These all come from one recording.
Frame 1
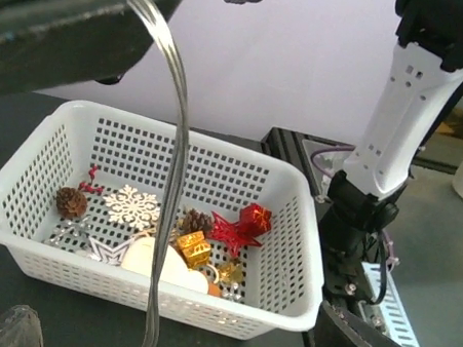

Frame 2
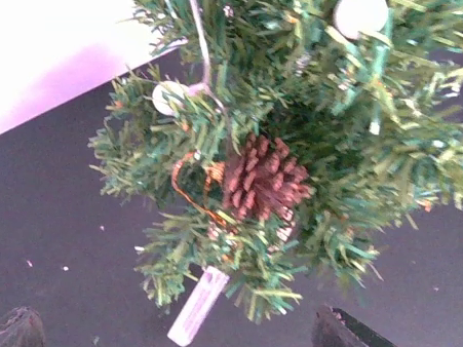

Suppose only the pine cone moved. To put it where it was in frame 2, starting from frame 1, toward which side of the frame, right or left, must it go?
right
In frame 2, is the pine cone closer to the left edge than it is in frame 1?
no
